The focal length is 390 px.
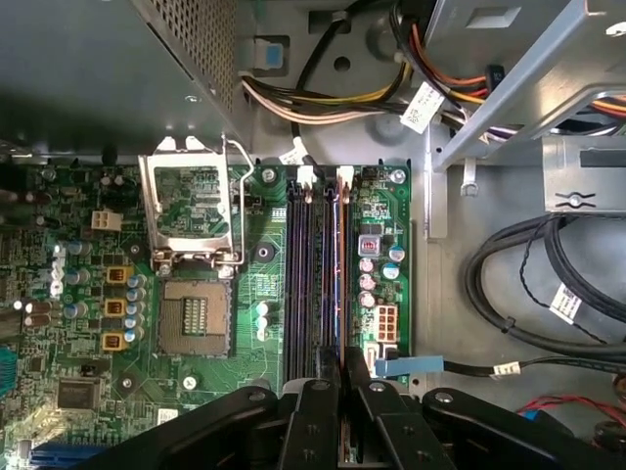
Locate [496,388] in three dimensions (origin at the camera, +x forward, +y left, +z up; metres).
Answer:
(0.216, -0.103, -0.084)

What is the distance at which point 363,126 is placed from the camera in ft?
0.752

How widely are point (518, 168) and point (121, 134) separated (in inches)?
8.67

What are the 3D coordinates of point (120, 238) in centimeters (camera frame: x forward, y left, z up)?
(22.3, 11.2, 0.0)

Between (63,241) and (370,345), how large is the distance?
0.186 m

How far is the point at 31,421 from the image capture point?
218mm

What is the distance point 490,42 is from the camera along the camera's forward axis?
0.175m

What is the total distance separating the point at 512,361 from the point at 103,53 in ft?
0.786

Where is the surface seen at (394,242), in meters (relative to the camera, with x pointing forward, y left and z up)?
(0.212, -0.044, -0.002)

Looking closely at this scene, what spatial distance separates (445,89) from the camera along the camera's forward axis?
18.3 centimetres

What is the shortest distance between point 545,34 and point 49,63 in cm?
15.0

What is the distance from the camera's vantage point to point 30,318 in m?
0.215

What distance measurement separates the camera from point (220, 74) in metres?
0.173

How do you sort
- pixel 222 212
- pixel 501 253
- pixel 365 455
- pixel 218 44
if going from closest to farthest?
pixel 365 455 < pixel 218 44 < pixel 222 212 < pixel 501 253

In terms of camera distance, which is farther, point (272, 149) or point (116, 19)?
point (272, 149)

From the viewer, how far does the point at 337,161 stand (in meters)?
0.228

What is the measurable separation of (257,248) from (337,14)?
0.489ft

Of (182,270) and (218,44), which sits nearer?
(218,44)

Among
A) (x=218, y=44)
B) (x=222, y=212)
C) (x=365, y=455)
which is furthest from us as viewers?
(x=222, y=212)

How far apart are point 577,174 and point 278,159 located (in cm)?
15.1

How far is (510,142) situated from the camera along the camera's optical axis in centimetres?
17.8

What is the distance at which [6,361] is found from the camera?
0.708 feet

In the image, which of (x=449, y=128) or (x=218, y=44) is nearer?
(x=218, y=44)
